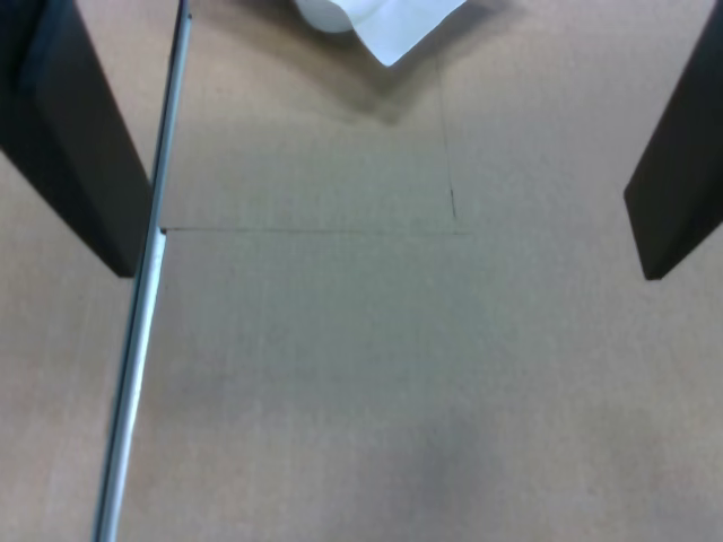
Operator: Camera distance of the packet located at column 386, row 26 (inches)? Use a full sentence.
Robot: The packet located at column 386, row 26 sits 7.2 in from the camera.
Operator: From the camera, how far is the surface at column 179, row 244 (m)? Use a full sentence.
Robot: The depth of the surface at column 179, row 244 is 0.166 m.
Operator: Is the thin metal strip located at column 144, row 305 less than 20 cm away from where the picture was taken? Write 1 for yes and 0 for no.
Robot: 1
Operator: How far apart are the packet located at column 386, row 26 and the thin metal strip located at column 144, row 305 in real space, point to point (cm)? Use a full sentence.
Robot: The 3D distance between the packet located at column 386, row 26 and the thin metal strip located at column 144, row 305 comes to 9.4 cm.
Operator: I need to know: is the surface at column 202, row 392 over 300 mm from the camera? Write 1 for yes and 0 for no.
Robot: 0
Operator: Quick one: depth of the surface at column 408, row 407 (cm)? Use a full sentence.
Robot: The camera sees the surface at column 408, row 407 at a depth of 14.7 cm.
